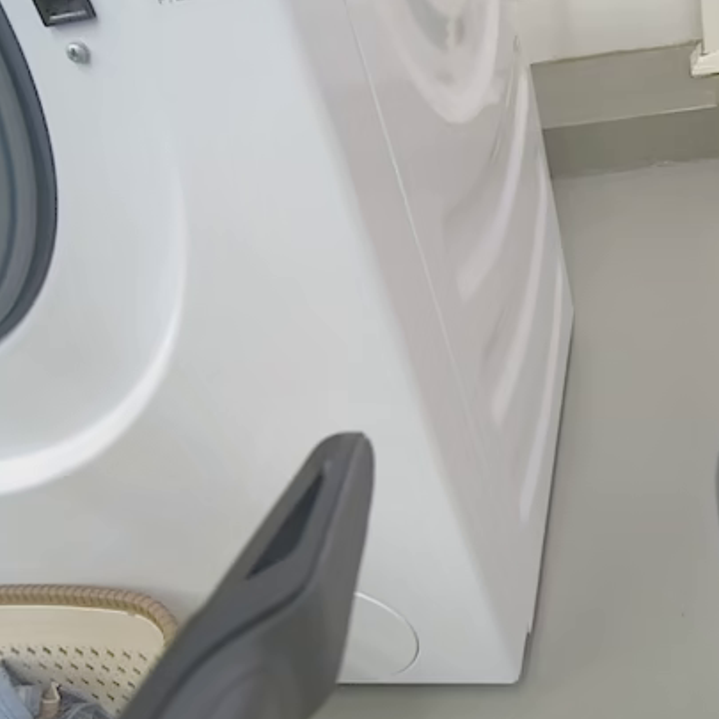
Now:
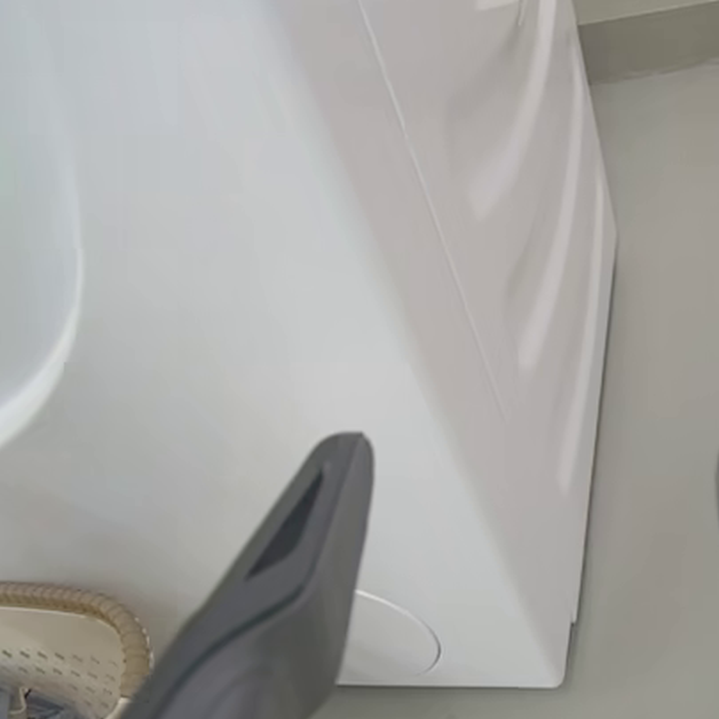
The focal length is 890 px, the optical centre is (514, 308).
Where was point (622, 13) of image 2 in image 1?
[581, 120]
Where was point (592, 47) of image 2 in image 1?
[554, 147]
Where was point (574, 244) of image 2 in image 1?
[537, 319]
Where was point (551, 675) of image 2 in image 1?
[511, 675]
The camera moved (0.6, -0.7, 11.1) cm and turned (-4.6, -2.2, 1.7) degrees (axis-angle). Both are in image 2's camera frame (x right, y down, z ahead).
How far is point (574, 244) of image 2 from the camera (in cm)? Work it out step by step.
Same point in image 1: (537, 319)
Lens distortion: small
With the camera's turn undone = (537, 319) rotated by (4.6, 2.2, -1.7) degrees = (571, 246)
Parallax in x = 571 - 574 = -3 px, too small to triangulate
Estimated depth ≈ 55.7 cm
